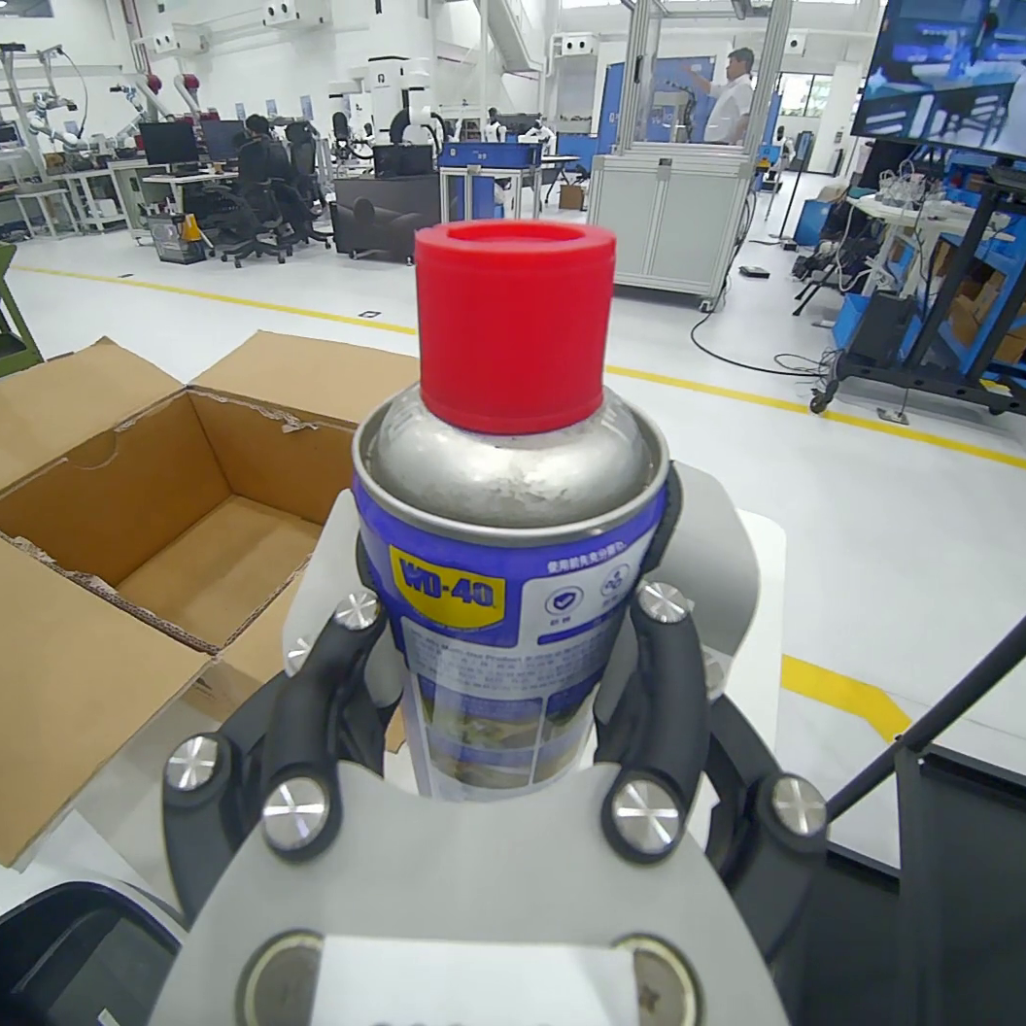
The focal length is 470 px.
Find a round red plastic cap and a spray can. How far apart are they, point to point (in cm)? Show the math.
Round red plastic cap: at (513, 321), depth ≈ 6.8 cm
Spray can: at (509, 487), depth ≈ 7.5 cm
Offset across the image ≈ 2.4 cm
Depth offset = 7.5 - 6.8 = 0.7 cm
Total distance = sqrt(offset across the image^2 + depth offset^2) = sqrt(2.4^2 + 0.7^2) = 2.5 cm
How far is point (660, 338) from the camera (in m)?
2.762
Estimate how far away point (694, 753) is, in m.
0.066
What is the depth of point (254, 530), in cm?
54.4
